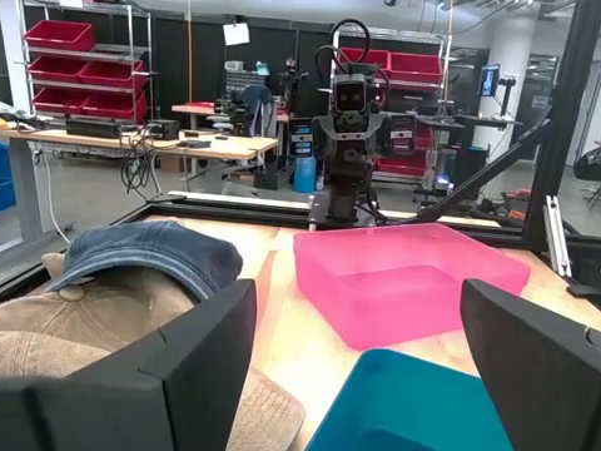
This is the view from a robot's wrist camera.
Estimate how far from the lens the point at column 165, row 256 is. (Unit: metres) Just the number.

0.34

Tell me the distance from the viewpoint to the point at column 428, row 51. (Unit: metres) Just the number.

4.64

distance from the point at column 212, row 29 to the point at column 525, row 84 in metres? Just the number.

3.59

How far from the camera would you say the point at column 200, row 99 is in metres? Just the number.

5.00

Tell me the distance from the viewpoint to the point at column 53, row 54. (Unit: metres) Just the number.

4.85

So how far away from us is the point at column 212, row 29 in this picture in metres? Just the number.

4.77

Taking depth into account, what's the distance between the point at column 53, row 54 and the point at column 3, row 24 in metres? Just the number.

0.52

